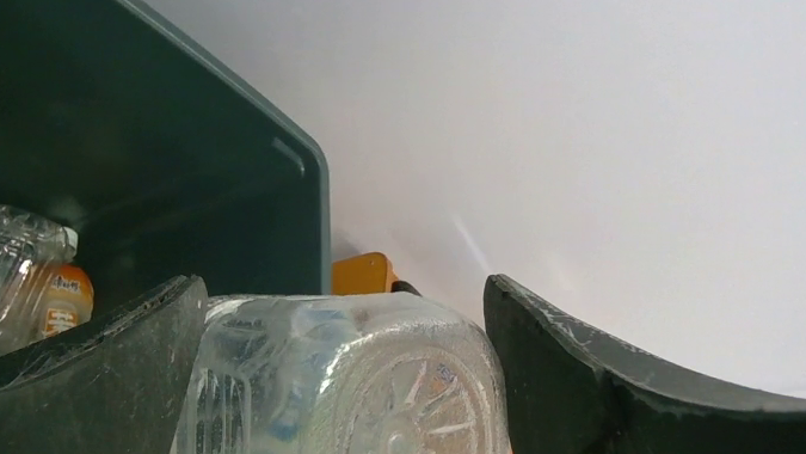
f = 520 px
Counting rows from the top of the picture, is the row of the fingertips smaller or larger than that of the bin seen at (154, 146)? larger
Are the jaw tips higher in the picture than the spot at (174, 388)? yes
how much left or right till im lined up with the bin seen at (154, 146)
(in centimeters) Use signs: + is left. 14.5
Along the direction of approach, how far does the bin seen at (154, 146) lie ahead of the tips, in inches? 7.4
